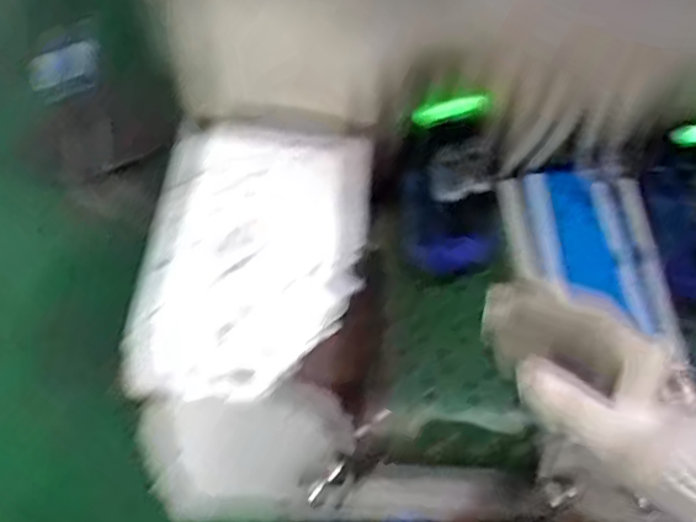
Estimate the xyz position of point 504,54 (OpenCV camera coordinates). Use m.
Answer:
(0.132, -0.174, 0.599)

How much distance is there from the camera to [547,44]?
1.754 feet

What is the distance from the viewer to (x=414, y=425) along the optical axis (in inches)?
22.92

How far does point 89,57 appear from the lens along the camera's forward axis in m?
2.026

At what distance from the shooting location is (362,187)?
64.0 cm

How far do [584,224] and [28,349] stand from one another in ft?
7.539

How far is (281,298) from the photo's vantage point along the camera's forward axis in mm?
544

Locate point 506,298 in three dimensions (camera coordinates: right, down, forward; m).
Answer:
(0.105, 0.025, 0.469)

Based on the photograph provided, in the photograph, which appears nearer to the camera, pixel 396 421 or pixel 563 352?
pixel 563 352

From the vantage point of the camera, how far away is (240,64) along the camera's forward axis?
0.703 meters

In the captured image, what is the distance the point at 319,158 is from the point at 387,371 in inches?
7.75

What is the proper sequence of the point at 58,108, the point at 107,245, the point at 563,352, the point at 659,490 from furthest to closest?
the point at 107,245 > the point at 58,108 > the point at 563,352 > the point at 659,490

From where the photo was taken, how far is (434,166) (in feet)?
2.068

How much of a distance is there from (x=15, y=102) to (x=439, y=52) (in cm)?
183.5

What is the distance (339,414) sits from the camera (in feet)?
1.734

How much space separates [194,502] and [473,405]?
0.252m

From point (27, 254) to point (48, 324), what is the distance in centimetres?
25.0

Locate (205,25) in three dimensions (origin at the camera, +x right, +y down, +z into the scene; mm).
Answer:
(-140, -231, 695)

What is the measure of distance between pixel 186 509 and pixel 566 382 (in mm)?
355

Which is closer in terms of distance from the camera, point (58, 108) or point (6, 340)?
point (58, 108)

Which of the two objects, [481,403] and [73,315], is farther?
[73,315]

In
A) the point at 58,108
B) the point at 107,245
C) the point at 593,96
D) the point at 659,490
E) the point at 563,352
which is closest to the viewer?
the point at 659,490

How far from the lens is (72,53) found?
6.627 feet
